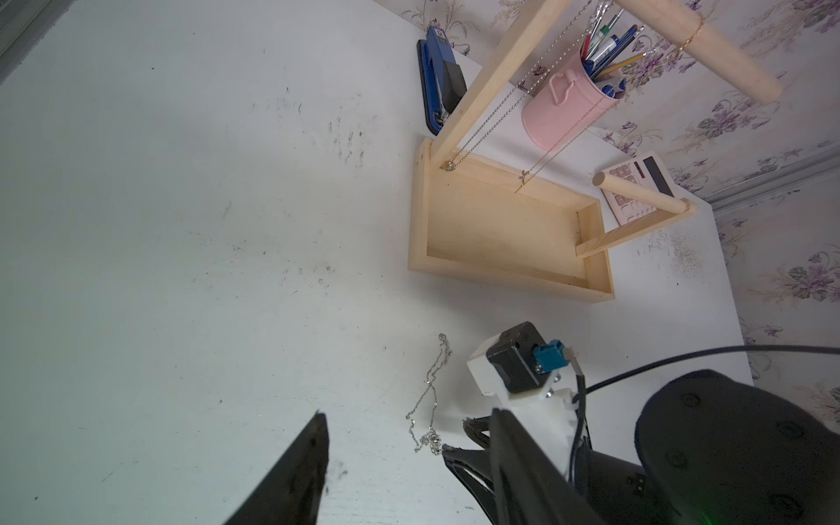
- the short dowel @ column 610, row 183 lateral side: right
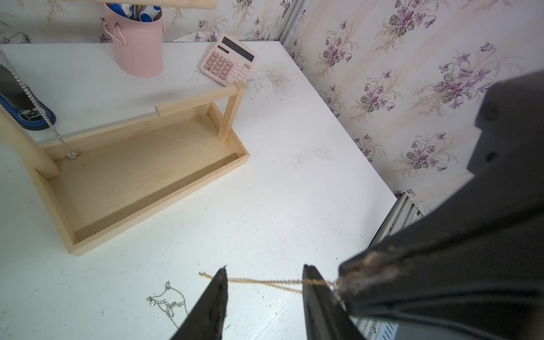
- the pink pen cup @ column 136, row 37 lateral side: left
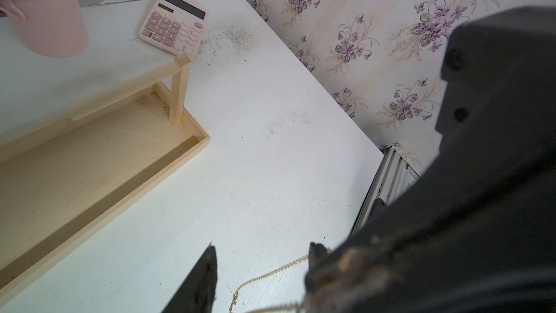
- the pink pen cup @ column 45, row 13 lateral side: left
